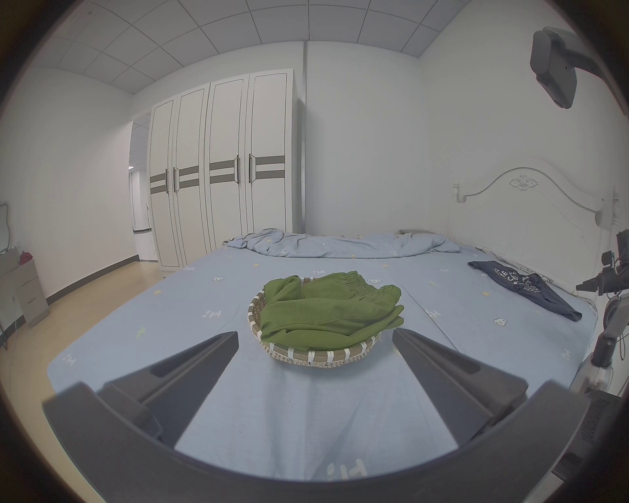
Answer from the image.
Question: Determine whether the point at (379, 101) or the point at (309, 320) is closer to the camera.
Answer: point at (309, 320)

